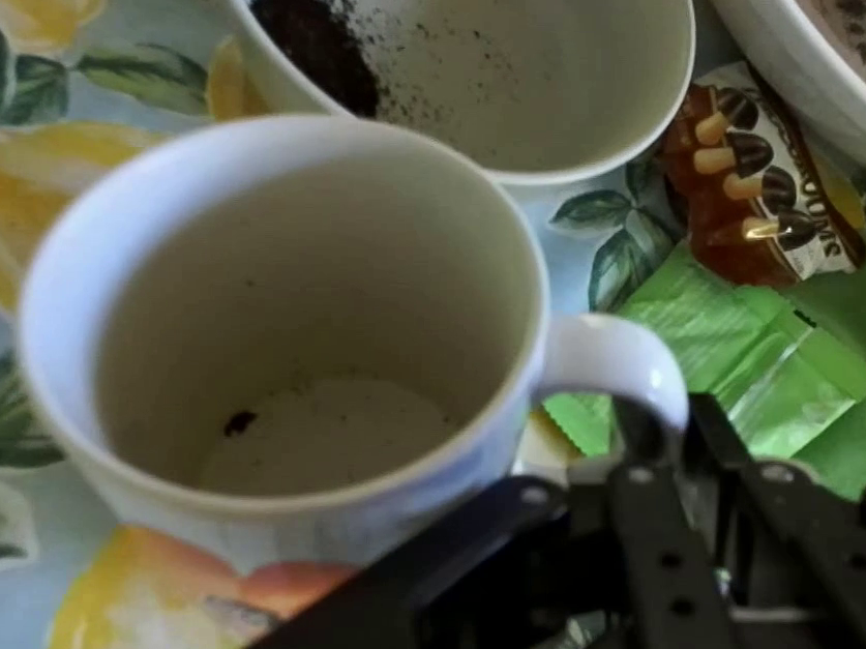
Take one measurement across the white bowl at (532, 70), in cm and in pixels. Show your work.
Actual size: about 10.0 cm
Opposite edges: (381, 83), (687, 83)
Size in the image = 687 - 381 = 306 px
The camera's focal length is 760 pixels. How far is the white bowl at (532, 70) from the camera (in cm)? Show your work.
Depth = focal length * actual size / size in the image = 760 * 10.0 / 306 = 24.8 cm
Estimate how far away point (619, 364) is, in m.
0.14
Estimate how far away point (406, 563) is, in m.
0.10
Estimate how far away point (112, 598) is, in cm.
18.9
